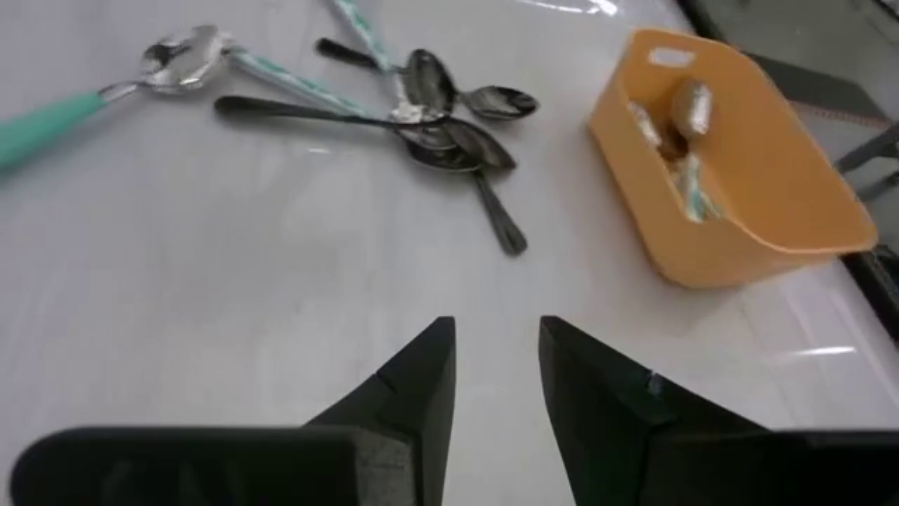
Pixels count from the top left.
Of the thin black spoon near (500, 104) or the teal handle near (30, 131), which would a right-moving sweep hit last?
the thin black spoon
In image pixel coordinates, with x growing rightward, does the teal handle near (30, 131) have a larger x value than the thin black spoon near (500, 104)?
no
